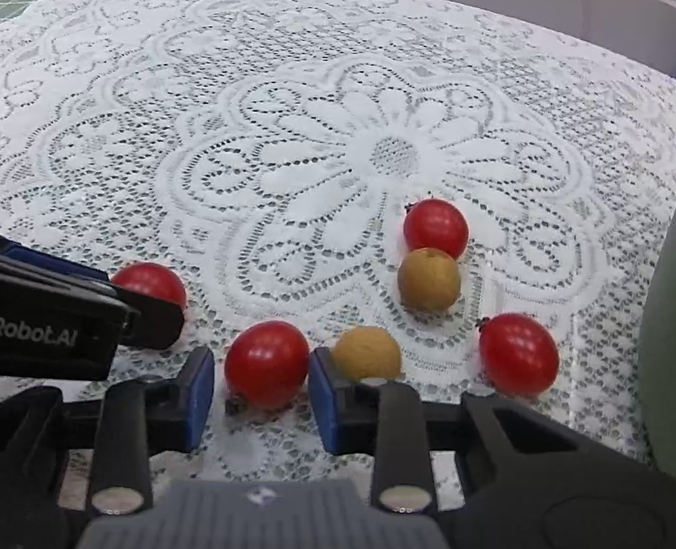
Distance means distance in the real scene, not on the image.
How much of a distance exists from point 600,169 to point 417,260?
182mm

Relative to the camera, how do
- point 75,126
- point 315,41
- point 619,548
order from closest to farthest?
point 619,548
point 75,126
point 315,41

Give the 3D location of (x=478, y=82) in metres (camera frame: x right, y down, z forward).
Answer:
(0.110, -0.142, 0.342)

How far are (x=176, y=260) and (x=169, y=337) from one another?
5.7cm

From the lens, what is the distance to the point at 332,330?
201 millimetres

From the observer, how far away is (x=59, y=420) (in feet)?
0.256

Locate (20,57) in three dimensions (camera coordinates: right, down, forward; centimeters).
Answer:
(-27.9, -19.4, 34.1)

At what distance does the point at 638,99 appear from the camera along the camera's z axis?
1.196 ft

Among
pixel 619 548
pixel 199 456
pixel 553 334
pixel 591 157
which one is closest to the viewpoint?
pixel 619 548

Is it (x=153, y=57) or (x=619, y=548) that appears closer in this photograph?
(x=619, y=548)

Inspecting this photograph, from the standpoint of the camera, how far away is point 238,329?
0.196 meters

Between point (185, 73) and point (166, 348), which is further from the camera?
point (185, 73)

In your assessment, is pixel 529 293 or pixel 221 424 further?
pixel 529 293

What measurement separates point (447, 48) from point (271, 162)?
0.214 m

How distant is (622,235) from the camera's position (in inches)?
9.87

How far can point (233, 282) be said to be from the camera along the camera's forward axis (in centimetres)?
21.1

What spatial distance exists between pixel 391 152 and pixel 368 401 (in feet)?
0.643

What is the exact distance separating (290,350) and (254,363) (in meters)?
0.013

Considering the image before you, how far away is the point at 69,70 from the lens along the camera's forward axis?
1.065 feet

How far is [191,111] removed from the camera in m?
0.287

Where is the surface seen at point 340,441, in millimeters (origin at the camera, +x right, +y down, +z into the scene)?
(1, 36, 102)

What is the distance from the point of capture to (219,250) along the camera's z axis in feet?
0.727

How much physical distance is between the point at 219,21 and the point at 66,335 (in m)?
0.374
